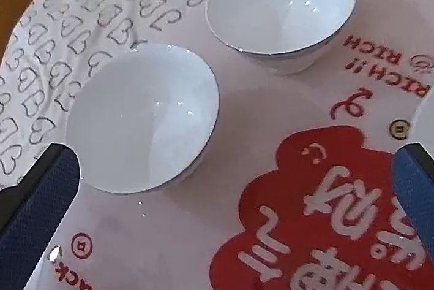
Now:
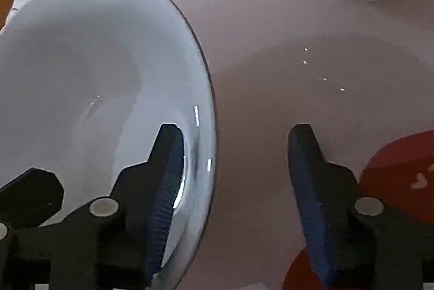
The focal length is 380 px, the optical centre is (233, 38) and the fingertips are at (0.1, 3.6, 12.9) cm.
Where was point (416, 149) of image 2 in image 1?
[304, 137]
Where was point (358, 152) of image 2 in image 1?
[274, 139]
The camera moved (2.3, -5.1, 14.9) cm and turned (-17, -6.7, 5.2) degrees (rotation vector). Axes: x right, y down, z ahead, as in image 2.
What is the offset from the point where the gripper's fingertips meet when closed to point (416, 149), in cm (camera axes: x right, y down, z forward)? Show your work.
Same point in image 1: (304, 137)
Lens distortion: large, but it has little effect on this depth
With the camera's turn undone = (304, 137) rotated by (17, 6.7, -5.2) degrees = (352, 14)
Parallax in y = 14 - 149 = -135 px
Pixels from centre = 14 - 38 = -24 px
Depth = (focal length × move down - pixels from centre × move ahead) / parallax = (380 × (-5.1) - (-24) × 14.9) / (-135) = (-1938 - (-357.6)) / (-135) = -1580.4 / (-135) = 11.7 cm
Right of the camera ≈ 6.4 cm
Down from the camera ≈ 3.8 cm
Offset = (right, down, depth) - fingertips = (6.4, 3.8, 11.7) - (0.1, 3.6, 12.9) = (6.3, 0.2, -1.2) cm
Is that point where the fingertips would close? no
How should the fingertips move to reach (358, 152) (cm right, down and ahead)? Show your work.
Same point in image 1: (274, 139)
Lens distortion: large, but it has little effect on this depth
With the camera's turn undone = (274, 139) rotated by (17, 6.7, -5.2) degrees = (322, 19)
Parallax in y = 19 - 152 = -133 px
Pixels from centre = 19 - 38 = -19 px
Depth = (focal length × move down - pixels from centre × move ahead) / parallax = (380 × (-5.1) - (-19) × 14.9) / (-133) = (-1938 - (-283.1)) / (-133) = -1654.9 / (-133) = 12.4 cm
Right of the camera ≈ 4.4 cm
Down from the camera ≈ 4.0 cm
Offset = (right, down, depth) - fingertips = (4.4, 4.0, 12.4) - (0.1, 3.6, 12.9) = (4.3, 0.4, -0.5) cm
Is that point where the fingertips would close? maybe
